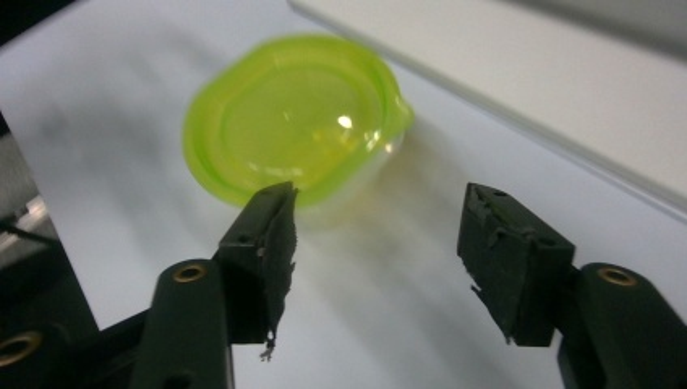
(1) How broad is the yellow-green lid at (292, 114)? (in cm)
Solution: roughly 10 cm
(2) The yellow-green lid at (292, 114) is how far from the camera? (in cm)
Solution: roughly 17 cm
